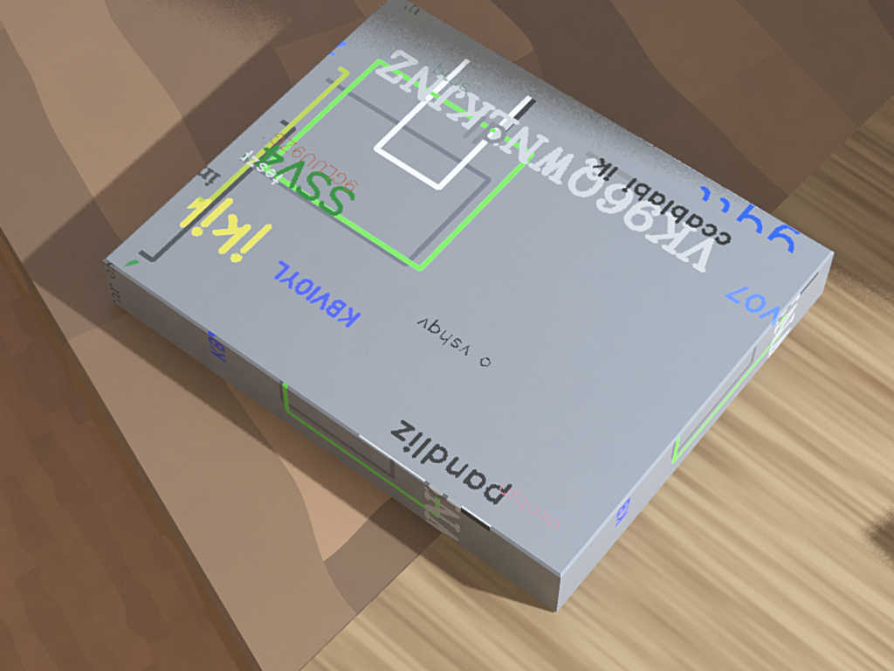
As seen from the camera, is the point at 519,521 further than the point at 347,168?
No

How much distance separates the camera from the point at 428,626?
23.44 inches

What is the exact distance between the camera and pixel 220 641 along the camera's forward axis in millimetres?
1463

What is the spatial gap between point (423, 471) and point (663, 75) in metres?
0.199

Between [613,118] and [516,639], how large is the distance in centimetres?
20.5

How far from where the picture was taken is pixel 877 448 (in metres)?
0.631

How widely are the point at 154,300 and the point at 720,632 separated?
0.673ft

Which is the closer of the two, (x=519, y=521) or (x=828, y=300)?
(x=519, y=521)

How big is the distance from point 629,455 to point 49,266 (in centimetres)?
20.8

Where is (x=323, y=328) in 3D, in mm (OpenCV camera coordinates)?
(-39, -2, 625)

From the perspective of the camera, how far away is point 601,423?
60.7cm

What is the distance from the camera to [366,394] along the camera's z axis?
0.612m

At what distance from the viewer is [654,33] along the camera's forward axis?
0.728m

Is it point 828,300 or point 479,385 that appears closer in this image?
point 479,385

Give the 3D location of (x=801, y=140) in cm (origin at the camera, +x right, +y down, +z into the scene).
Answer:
(12.5, -6.9, 70.1)

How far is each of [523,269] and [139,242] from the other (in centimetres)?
12.4

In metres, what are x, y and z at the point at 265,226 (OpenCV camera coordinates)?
(-0.059, -0.035, 0.647)

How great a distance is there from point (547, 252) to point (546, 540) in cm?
10.5

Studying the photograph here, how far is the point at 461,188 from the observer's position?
2.155 ft

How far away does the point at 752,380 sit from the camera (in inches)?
25.39

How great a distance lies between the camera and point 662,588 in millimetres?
603
